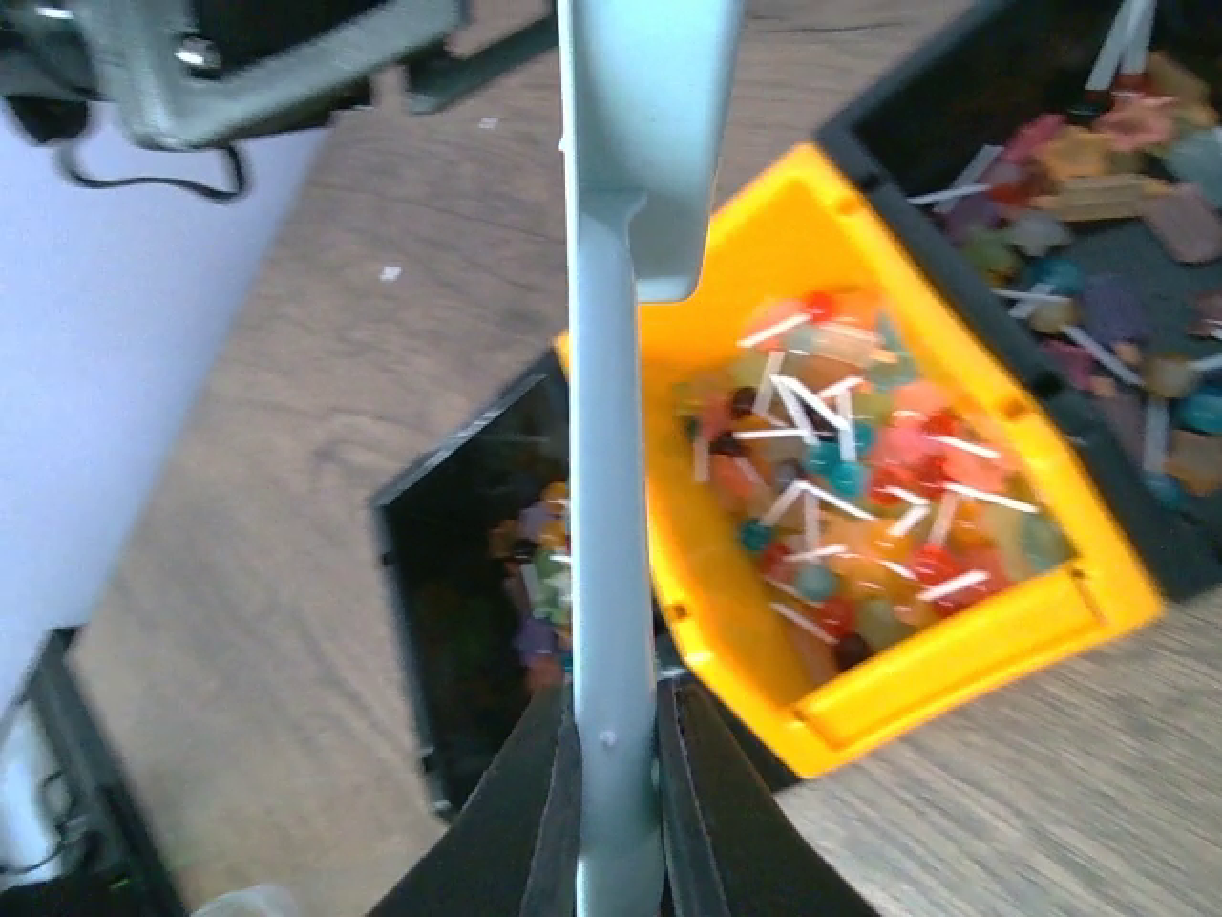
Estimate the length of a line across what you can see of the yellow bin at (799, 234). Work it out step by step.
Real size ≈ 12.2 cm
Opposite edges: (668, 625), (998, 364)
Size in the image = √((998 - 668)² + (625 - 364)²) = 421 px
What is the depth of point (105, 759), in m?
0.568
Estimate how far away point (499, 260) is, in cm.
46.0
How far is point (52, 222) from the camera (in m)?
0.580
